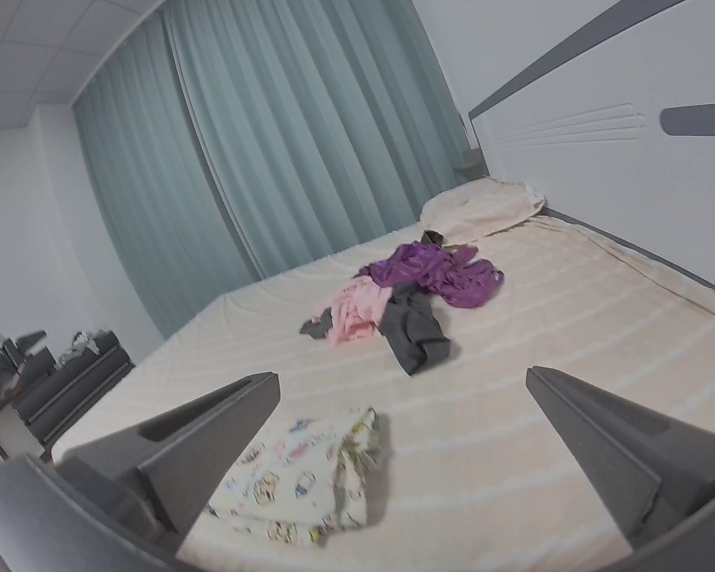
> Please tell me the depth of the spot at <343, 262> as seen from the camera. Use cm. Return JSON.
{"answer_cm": 137}
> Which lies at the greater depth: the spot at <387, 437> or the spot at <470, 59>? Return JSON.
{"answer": "spot at <470, 59>"}
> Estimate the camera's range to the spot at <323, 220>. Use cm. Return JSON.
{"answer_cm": 184}
